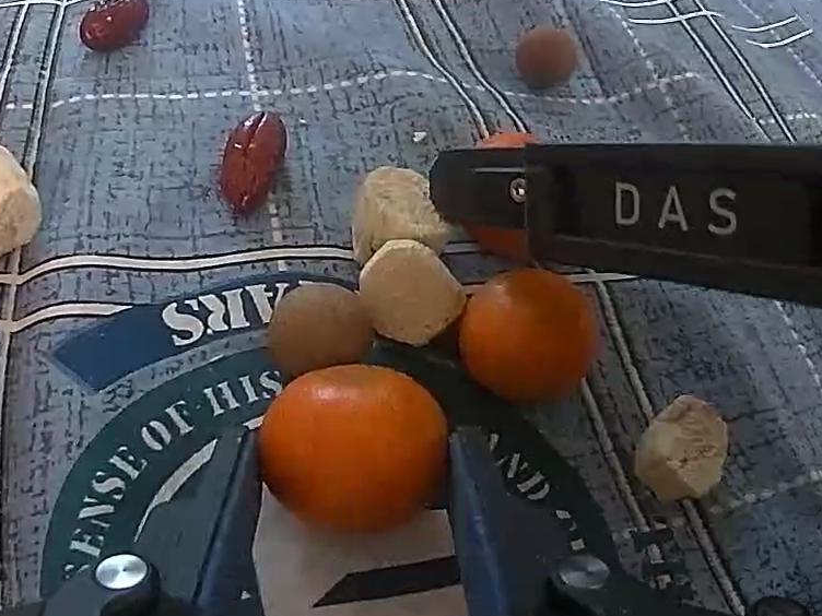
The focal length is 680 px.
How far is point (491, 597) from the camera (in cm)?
7.6
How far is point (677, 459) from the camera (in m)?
0.136
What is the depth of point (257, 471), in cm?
10.9
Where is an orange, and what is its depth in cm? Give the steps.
Position in the image: (350, 446)
Edges: (259, 444), (446, 450)
Size in pixels = sqrt((446 - 259)^2 + (450 - 444)^2) = 187 px
Real size: about 3.2 cm
Depth = focal length * real size / size in pixels = 680 * 3.2 / 187 = 11.6 cm
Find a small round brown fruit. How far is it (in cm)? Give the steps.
Position in the image: (319, 327)
Edges: (267, 337), (366, 315)
Size in pixels = sqrt((366 - 267)^2 + (337 - 315)^2) = 101 px
Real size: about 2.2 cm
Depth = focal length * real size / size in pixels = 680 * 2.2 / 101 = 14.8 cm
